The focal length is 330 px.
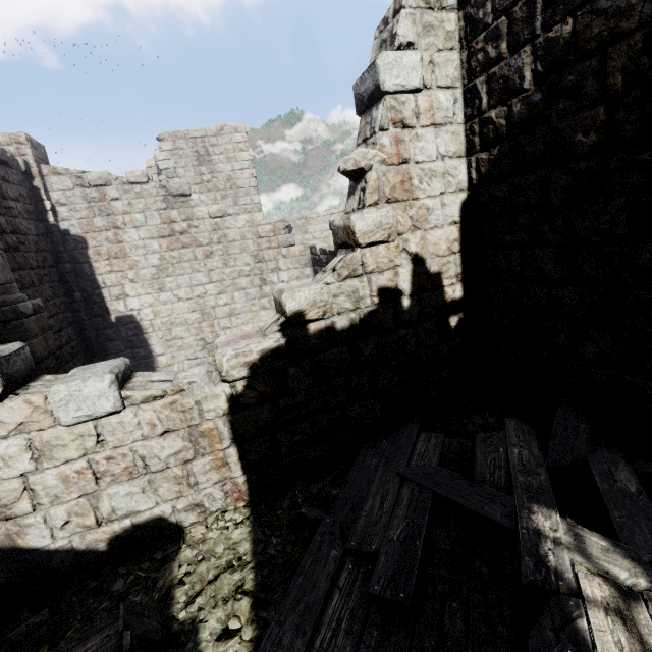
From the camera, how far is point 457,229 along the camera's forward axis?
5.23 m

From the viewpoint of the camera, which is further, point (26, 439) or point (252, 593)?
point (26, 439)

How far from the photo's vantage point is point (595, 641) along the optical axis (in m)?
2.28

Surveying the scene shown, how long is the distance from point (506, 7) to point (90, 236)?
12609 mm

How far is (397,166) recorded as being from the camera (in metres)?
4.68

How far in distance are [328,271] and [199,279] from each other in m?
9.16

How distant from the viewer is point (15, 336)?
6844 mm

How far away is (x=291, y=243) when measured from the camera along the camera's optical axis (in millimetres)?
13477

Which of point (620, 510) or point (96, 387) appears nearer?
point (620, 510)

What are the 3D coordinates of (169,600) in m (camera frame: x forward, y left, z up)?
(3.56, 1.71, -3.00)

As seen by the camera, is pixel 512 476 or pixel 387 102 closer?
pixel 512 476

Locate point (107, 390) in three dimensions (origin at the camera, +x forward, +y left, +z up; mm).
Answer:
(3814, 2557, -757)

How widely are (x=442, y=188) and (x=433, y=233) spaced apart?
680 mm

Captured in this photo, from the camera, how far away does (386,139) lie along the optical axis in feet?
14.9

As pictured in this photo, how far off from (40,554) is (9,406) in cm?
189

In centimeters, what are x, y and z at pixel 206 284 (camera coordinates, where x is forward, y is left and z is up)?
(1266, 465, 160)

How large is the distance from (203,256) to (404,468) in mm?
10997

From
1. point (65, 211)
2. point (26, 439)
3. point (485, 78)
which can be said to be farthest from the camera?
point (65, 211)

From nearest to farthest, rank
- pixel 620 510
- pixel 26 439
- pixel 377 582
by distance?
pixel 377 582, pixel 620 510, pixel 26 439

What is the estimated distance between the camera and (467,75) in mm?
4699

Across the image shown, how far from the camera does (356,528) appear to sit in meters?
3.59

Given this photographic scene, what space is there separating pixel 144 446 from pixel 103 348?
9759 mm

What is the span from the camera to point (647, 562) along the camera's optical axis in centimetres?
263
